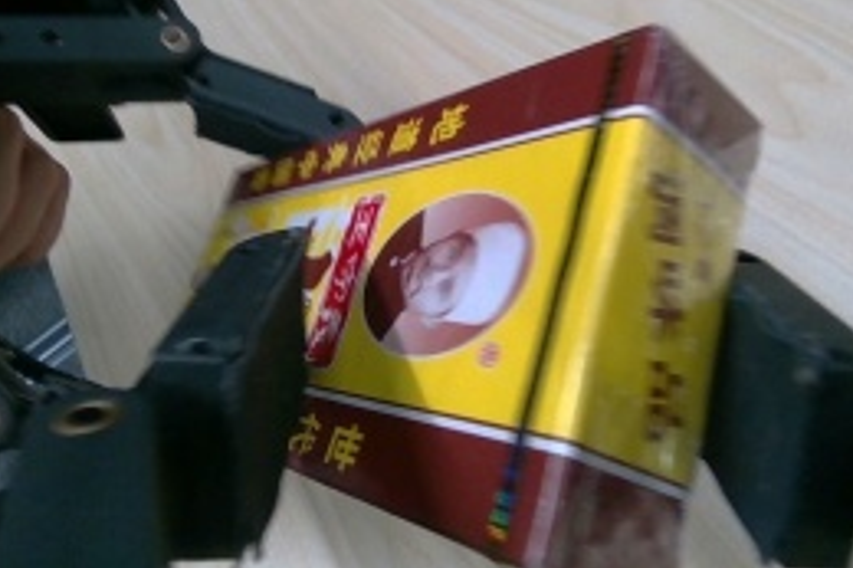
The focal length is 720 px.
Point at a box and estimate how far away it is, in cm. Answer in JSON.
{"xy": [520, 215], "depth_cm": 8.0}
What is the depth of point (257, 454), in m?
0.078
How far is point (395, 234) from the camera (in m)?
0.109
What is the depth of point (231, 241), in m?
0.157
